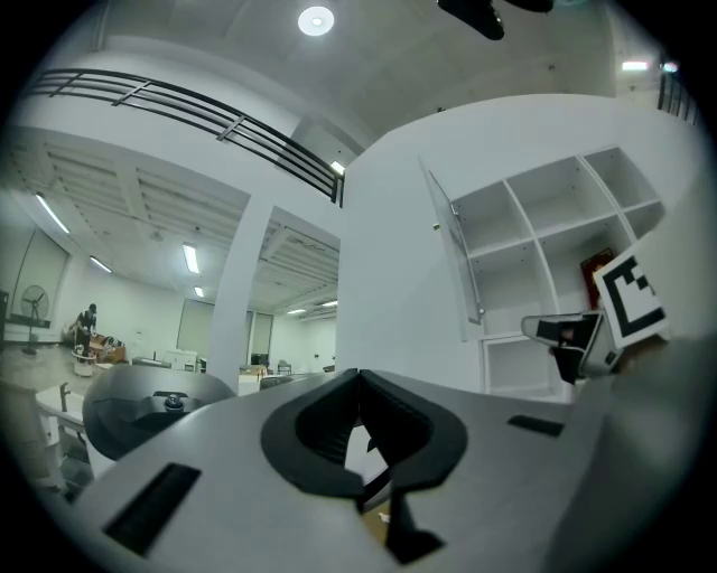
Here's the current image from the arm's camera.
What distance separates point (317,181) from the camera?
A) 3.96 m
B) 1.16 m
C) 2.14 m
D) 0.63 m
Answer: C
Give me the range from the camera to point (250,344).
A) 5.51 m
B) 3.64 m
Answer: A
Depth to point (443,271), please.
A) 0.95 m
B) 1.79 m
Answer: A
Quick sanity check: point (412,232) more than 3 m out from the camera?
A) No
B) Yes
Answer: A
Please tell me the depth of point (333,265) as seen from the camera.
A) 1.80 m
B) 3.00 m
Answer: B
